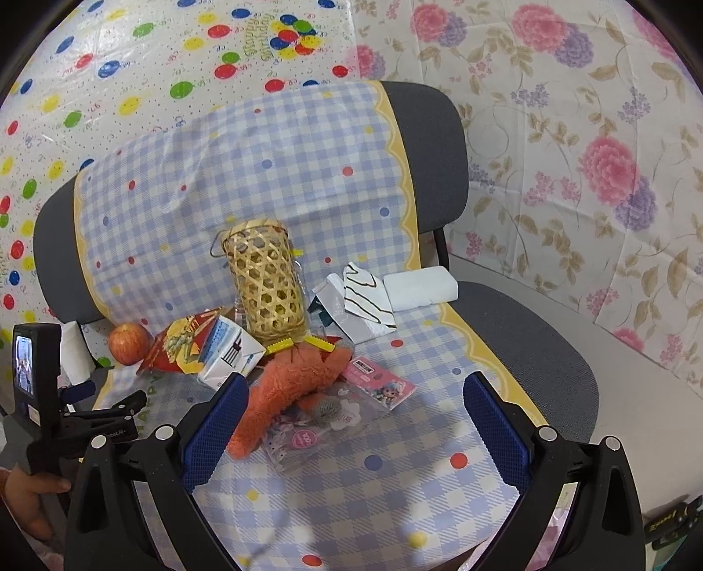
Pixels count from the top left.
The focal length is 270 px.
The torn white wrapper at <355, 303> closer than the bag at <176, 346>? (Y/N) N.
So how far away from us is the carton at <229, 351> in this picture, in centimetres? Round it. 23 cm, roughly.
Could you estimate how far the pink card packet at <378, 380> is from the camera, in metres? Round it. 0.26 m.
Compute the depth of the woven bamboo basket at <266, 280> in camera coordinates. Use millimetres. I'd say 296 mm.
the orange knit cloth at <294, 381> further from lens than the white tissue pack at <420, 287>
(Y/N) N.
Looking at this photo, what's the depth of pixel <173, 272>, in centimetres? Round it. Estimated at 34 cm.
